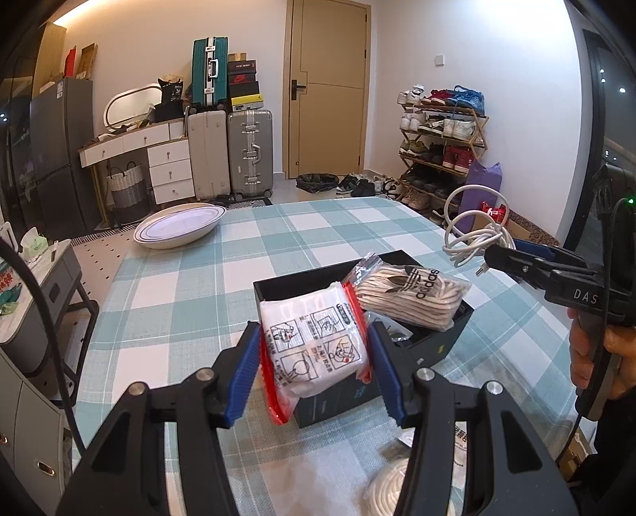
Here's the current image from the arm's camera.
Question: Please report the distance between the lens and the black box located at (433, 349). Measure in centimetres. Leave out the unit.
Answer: 19

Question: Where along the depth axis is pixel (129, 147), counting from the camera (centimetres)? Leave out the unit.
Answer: 129

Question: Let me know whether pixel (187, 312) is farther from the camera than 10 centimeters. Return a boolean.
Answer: true

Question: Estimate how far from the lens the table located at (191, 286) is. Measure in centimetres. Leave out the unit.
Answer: 32

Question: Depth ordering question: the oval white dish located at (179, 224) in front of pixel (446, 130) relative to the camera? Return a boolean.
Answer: true

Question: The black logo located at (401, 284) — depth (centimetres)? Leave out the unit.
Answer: 21

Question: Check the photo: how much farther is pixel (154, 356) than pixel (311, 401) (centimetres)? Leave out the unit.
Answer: 7

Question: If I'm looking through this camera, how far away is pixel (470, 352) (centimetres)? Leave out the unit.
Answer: 24

